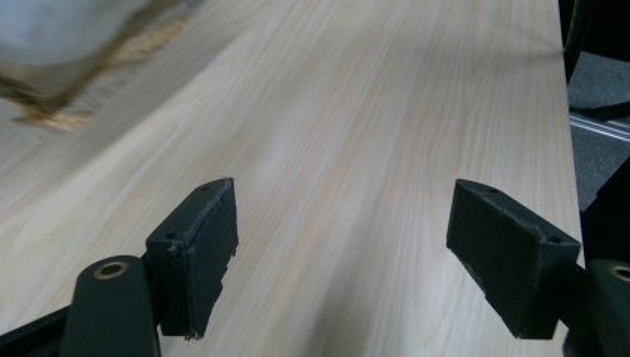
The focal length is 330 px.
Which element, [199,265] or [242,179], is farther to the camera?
[242,179]

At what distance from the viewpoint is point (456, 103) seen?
0.220 m

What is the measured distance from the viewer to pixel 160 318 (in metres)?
0.069

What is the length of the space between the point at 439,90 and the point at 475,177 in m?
0.074

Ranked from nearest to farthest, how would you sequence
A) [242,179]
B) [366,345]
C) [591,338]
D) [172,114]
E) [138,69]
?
[591,338], [366,345], [242,179], [172,114], [138,69]

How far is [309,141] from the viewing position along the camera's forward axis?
194 millimetres

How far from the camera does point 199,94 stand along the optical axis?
0.690ft

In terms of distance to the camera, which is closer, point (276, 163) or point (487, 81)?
point (276, 163)

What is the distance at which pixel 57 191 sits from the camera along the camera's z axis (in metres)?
0.165

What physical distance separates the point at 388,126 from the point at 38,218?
0.194 m

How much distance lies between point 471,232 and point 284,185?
104 mm

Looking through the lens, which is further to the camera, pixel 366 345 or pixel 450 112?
pixel 450 112

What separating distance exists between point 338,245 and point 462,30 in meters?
0.227

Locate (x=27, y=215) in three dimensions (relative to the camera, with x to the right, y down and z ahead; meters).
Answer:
(-0.140, 0.018, 0.156)

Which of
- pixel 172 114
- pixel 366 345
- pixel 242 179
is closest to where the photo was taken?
pixel 366 345

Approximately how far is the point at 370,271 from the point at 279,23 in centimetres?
21.0

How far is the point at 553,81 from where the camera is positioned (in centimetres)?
24.2

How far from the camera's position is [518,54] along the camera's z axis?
0.259 metres

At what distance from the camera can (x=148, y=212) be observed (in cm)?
16.1

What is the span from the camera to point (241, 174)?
0.177 meters

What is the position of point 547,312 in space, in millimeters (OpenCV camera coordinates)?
(51, 30, 70)

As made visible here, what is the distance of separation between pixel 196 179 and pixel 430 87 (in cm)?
16.9

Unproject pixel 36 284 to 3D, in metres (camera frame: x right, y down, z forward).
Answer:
(-0.120, 0.046, 0.139)
